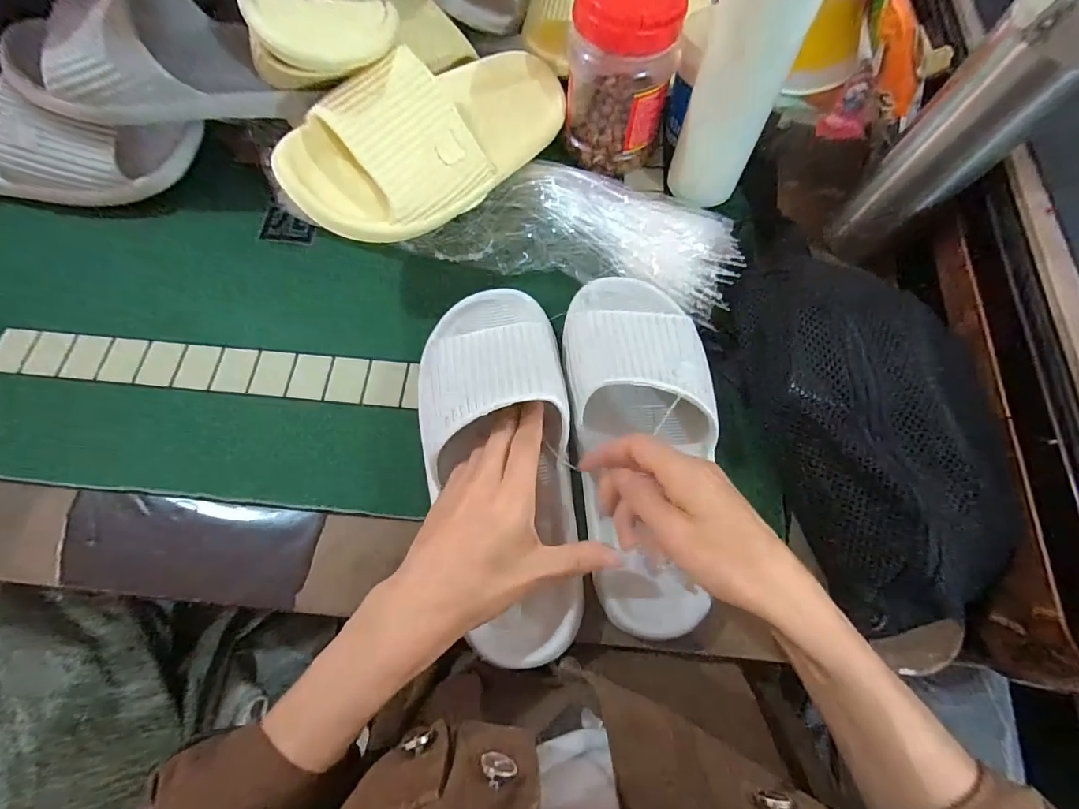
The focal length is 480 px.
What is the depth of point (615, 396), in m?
0.301
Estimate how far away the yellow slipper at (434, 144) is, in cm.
38.5
